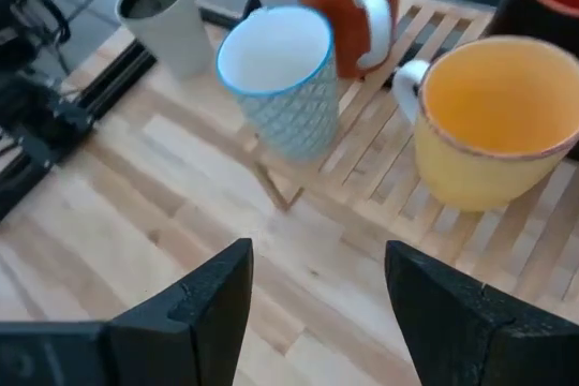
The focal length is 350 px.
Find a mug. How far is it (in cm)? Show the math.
Position in the image: (276, 53)
Edge pixels: (228, 88), (337, 80)
Size in pixels = √((337 − 228)² + (88 − 80)²) = 109 px
True size ≈ 7.9 cm
Distance = focal length × true size ÷ size in pixels = 350 × 7.9 ÷ 109 = 25.4 cm
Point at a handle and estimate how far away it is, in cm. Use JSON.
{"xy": [409, 75], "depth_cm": 24.3}
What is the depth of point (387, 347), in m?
0.390
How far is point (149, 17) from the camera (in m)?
0.541
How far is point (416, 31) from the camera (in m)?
0.355
